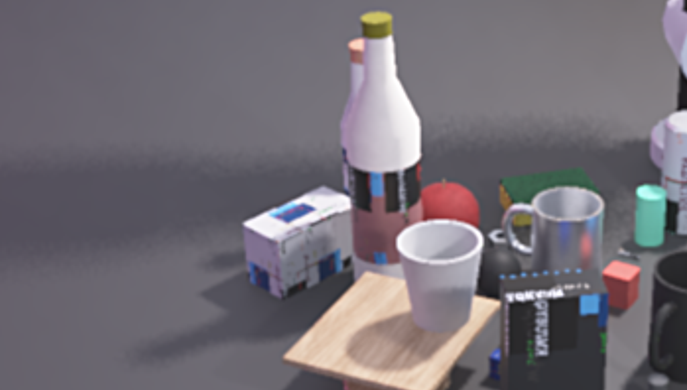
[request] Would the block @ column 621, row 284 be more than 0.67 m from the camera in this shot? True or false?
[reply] True.
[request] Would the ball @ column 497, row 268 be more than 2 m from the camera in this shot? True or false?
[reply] False.
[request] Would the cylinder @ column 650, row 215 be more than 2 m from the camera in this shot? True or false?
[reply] False.
